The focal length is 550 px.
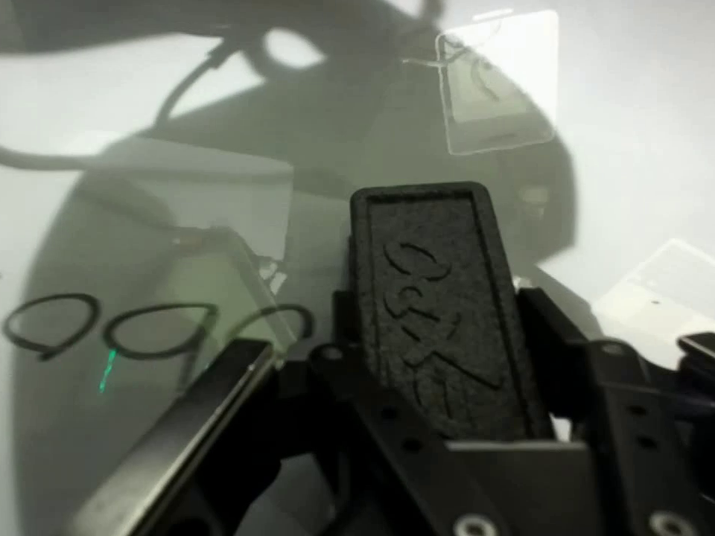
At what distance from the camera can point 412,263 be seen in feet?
0.542

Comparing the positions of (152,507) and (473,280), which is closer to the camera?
(152,507)

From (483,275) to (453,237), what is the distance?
1.7cm

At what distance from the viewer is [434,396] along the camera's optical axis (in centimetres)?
13.6

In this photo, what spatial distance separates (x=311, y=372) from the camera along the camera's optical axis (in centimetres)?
11.8

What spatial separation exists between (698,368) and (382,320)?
0.243ft

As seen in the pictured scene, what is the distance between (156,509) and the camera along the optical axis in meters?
0.079

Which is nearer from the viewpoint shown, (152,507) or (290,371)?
(152,507)

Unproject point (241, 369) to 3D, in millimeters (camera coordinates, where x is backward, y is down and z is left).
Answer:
(-112, 21, 24)

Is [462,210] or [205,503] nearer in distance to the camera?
[205,503]

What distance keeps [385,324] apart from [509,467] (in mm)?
64

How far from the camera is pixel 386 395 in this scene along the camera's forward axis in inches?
3.94

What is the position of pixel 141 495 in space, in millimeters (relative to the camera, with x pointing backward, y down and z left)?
(-81, 34, 32)

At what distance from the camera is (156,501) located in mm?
80

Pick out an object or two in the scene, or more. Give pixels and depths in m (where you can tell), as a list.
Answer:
- word [157,349]
- board eraser [433,291]: 0.158 m

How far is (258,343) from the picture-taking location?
12.3 centimetres

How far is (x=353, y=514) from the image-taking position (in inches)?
3.23

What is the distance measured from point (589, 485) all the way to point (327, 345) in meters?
0.060
